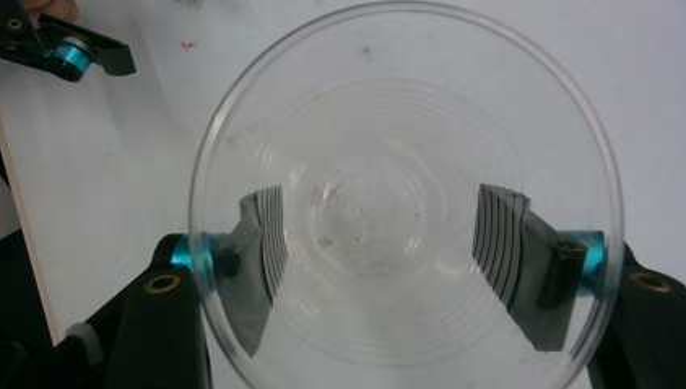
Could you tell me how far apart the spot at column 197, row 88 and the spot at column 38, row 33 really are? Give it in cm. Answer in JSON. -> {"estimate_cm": 9.2}
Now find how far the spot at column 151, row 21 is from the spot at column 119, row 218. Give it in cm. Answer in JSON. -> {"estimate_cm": 16.1}
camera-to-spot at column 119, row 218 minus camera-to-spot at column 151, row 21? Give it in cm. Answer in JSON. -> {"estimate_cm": -5.1}
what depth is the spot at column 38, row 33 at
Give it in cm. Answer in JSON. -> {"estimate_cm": 17.9}
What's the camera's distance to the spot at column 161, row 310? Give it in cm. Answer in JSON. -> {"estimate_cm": 6.5}
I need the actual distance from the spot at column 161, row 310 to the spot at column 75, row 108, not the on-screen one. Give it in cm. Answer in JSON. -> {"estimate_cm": 26.6}
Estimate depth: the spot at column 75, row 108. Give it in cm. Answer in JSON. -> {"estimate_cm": 25.7}
